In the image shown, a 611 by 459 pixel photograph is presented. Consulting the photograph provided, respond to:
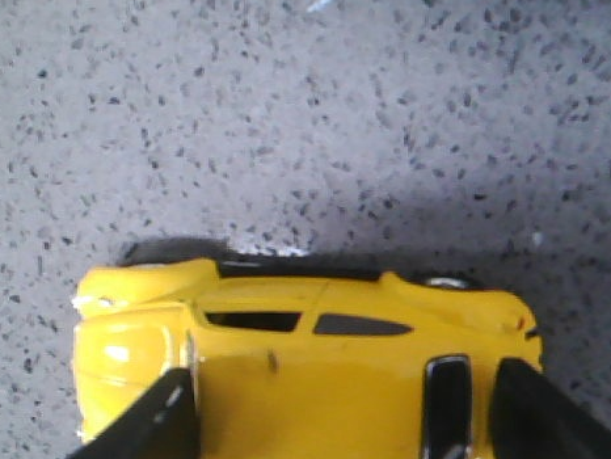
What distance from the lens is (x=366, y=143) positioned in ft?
0.48

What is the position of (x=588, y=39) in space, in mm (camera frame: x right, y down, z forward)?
(60, -40, 135)

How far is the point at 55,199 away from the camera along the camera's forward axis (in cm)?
16.5

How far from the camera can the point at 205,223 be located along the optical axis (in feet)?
0.52

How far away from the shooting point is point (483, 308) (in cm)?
12.3

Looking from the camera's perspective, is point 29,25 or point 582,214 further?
point 29,25

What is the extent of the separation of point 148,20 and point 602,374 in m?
0.13

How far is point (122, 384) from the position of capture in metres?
0.13

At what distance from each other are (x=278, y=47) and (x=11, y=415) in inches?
4.64

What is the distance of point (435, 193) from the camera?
14.6 cm

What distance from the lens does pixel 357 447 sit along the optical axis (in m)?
0.11

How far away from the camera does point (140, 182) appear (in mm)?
160

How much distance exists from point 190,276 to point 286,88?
0.05 meters

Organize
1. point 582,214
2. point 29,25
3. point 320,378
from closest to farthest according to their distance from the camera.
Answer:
point 320,378
point 582,214
point 29,25

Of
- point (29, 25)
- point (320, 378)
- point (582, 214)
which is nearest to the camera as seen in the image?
point (320, 378)

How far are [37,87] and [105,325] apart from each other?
67 millimetres

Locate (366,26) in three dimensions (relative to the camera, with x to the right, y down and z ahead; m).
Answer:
(0.014, -0.045, 0.144)

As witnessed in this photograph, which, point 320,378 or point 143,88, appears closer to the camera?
point 320,378

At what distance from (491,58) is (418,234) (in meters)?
0.04

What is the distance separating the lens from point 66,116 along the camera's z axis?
0.16 meters

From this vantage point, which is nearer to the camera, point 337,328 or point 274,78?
point 337,328

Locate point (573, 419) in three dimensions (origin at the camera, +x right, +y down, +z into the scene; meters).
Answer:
(0.038, 0.027, 0.089)
